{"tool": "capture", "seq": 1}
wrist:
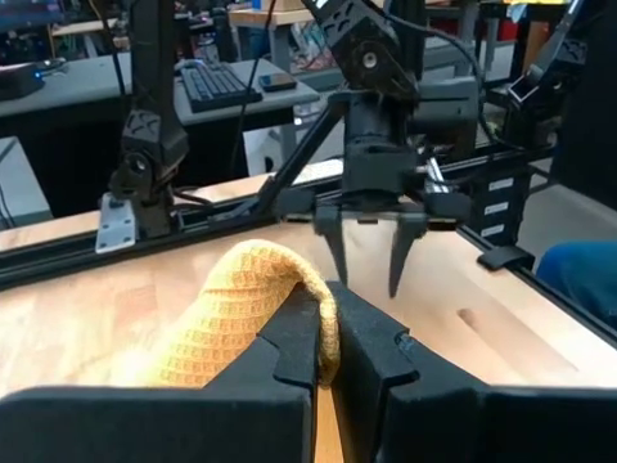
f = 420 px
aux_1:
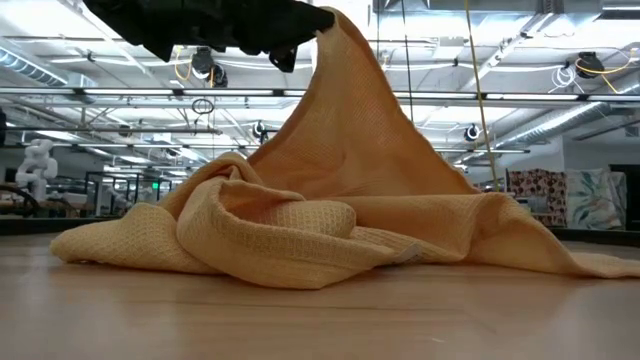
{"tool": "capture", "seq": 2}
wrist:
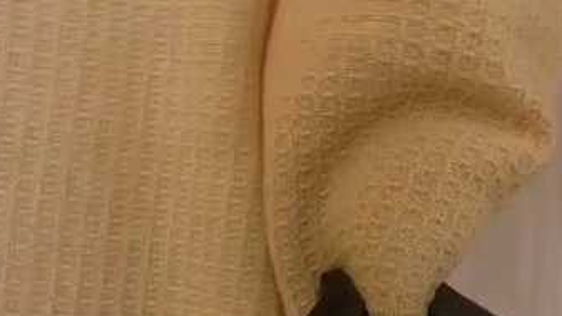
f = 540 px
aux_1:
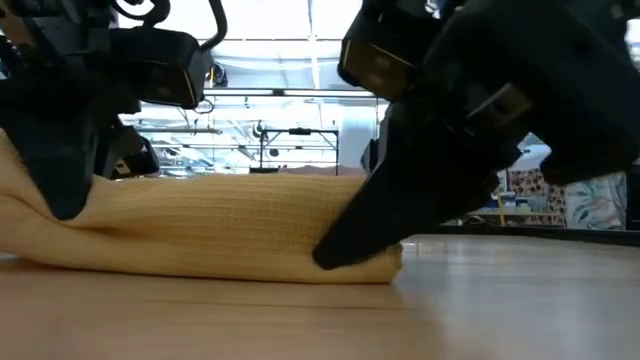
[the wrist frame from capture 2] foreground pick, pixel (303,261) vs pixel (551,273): Pixel (303,261).
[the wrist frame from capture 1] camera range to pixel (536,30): 317.1 cm.
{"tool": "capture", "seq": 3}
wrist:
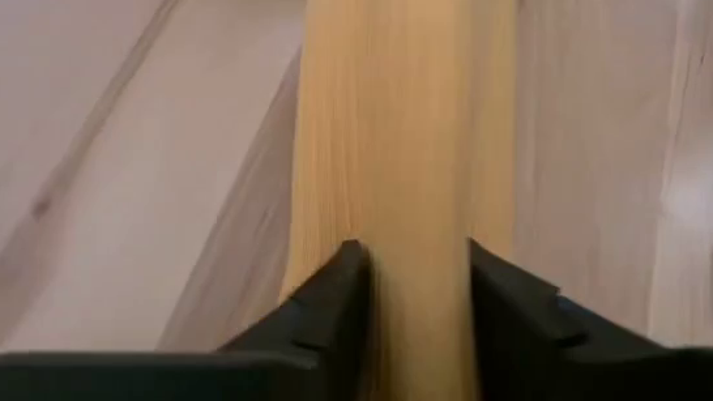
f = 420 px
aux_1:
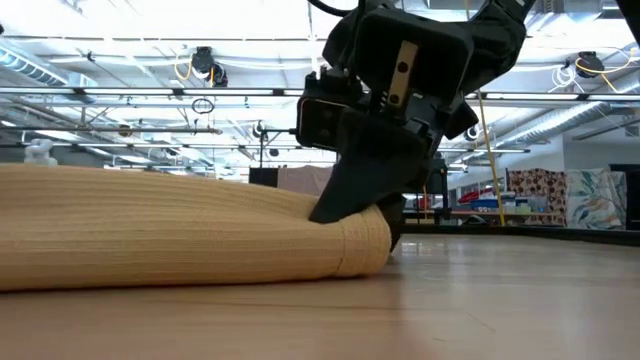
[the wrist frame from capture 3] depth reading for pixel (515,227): 14.7 cm.
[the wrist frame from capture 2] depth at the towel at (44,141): 11.8 cm.
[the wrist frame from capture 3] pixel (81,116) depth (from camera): 12.9 cm.
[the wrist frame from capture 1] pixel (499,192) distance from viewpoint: 69.5 cm.
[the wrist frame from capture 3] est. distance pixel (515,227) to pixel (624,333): 9.0 cm.
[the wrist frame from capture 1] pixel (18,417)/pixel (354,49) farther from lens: Pixel (354,49).
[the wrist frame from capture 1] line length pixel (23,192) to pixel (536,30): 395.0 cm.
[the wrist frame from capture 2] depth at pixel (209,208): 12.5 cm.
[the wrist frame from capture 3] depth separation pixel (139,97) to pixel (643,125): 3.7 cm.
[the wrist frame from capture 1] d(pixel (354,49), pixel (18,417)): 41.7 cm.
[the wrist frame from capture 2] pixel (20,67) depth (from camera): 11.8 cm.
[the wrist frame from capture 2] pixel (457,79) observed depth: 10.0 cm.
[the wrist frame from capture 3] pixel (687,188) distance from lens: 16.6 cm.
